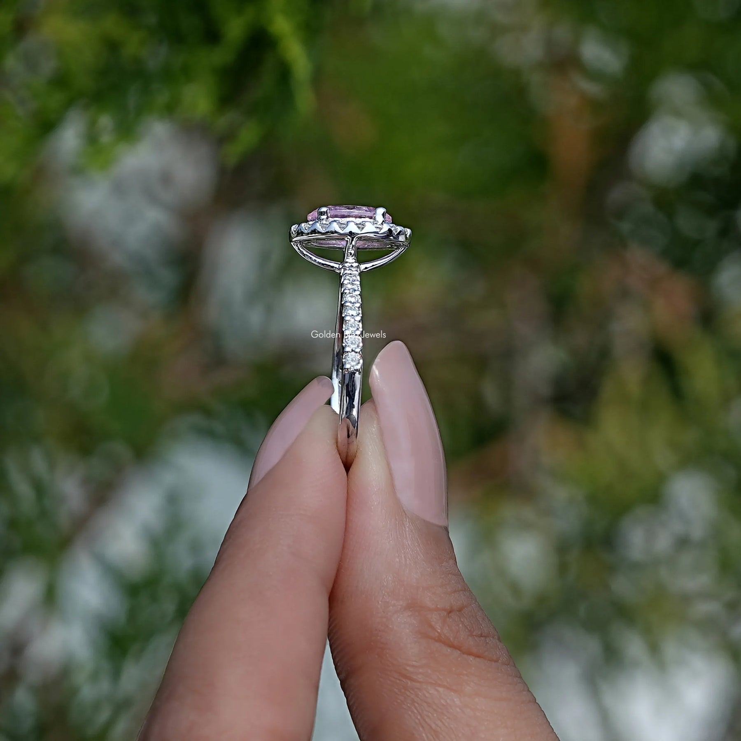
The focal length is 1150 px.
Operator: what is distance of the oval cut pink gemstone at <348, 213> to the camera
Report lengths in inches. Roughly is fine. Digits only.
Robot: 4
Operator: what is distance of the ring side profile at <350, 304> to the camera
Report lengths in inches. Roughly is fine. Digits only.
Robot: 4
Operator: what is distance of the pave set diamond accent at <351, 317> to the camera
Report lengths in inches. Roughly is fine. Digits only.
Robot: 4
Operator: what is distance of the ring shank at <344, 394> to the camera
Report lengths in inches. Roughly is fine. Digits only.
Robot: 4
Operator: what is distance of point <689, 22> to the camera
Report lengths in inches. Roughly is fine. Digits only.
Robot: 5
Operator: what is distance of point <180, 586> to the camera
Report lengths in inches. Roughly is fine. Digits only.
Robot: 6
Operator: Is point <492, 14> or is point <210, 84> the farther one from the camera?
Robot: point <492, 14>
